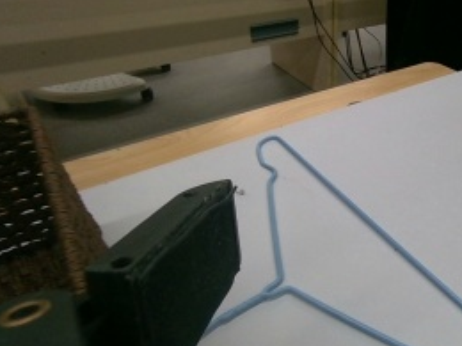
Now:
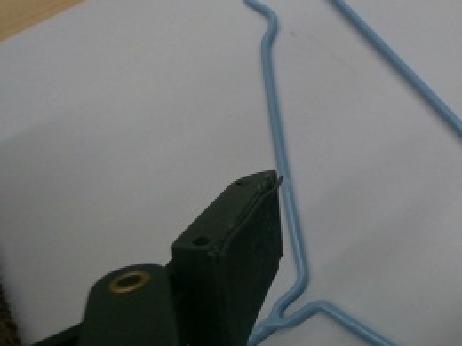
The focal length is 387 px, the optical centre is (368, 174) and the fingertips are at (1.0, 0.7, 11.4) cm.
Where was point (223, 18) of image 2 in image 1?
[248, 171]
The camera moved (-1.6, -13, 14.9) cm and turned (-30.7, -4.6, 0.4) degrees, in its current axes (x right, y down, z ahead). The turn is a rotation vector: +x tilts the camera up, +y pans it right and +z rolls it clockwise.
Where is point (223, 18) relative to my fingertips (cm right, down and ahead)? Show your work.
In image 1: (248, 171)
Lens distortion: small
Corrected for the turn = (248, 171) rotated by (30.7, 4.6, -0.4) degrees = (264, -56)
Parallax in y = -56 - 18 = -74 px
Pixels from centre = -56 - 174 = -230 px
Depth = (focal length * move down - pixels from centre * move ahead) / parallax = (387 * (-13) - (-230) * 14.9) / (-74) = (-5031 - (-3427)) / (-74) = -1604 / (-74) = 21.7 cm
Right of the camera = (x - centre x) * depth / focal length = (223 - 368) * 21.7 / 387 = -8.1 cm
Down from the camera = (y - centre y) * depth / focal length = (18 - 174) * 21.7 / 387 = -8.7 cm
Offset = (right, down, depth) - fingertips = (-8.1, -8.7, 21.7) - (1.0, 0.7, 11.4) = (-9.1, -9.4, 10.3) cm
Is that point where the fingertips would close? no
